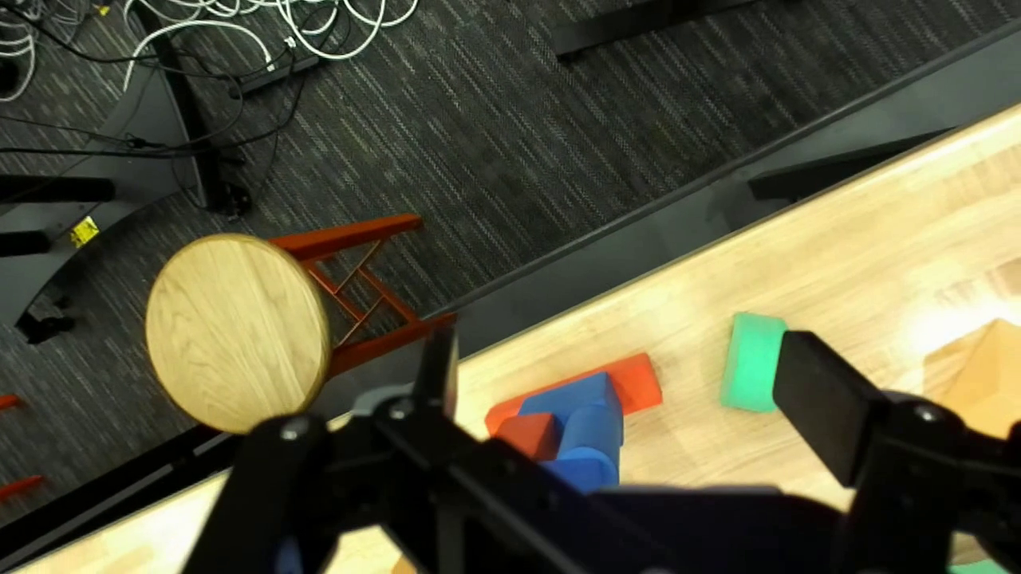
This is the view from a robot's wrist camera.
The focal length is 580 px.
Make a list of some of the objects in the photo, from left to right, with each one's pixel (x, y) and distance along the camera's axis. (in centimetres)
round wooden stool: [238, 335]; 96.3 cm
blue block: [591, 431]; 36.6 cm
blue block: [597, 390]; 44.2 cm
red block: [634, 380]; 48.2 cm
green block: [754, 349]; 46.0 cm
yellow wooden block: [986, 393]; 42.4 cm

